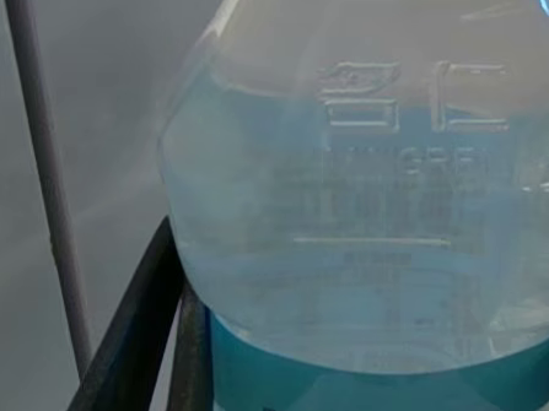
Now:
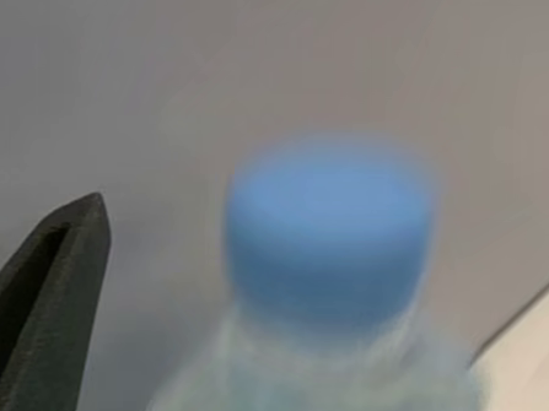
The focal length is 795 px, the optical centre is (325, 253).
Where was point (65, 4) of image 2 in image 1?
out of view
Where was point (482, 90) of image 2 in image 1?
out of view
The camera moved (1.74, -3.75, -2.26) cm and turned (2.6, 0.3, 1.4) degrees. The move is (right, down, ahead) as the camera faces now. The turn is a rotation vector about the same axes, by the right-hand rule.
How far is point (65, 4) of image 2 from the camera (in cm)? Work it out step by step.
Same point in image 1: out of view, so can't triangulate
Estimated depth ~ 12.6 cm
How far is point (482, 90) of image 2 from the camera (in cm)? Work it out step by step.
Same point in image 1: out of view, so can't triangulate
Estimated depth ~ 25.3 cm
